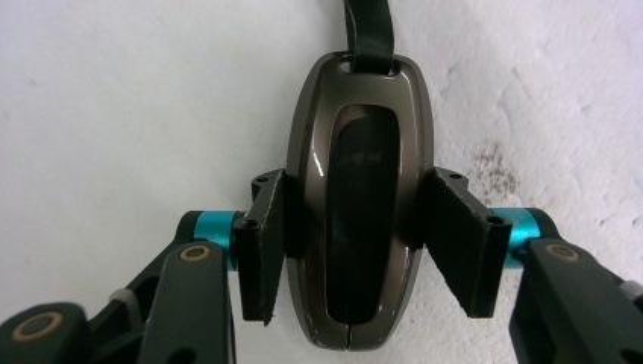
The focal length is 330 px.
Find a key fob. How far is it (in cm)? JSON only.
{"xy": [352, 205], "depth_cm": 8.0}
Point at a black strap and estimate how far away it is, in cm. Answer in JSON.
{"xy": [367, 26], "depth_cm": 7.6}
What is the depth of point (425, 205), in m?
0.084
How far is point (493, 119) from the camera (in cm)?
10.4
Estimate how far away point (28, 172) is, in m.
0.107
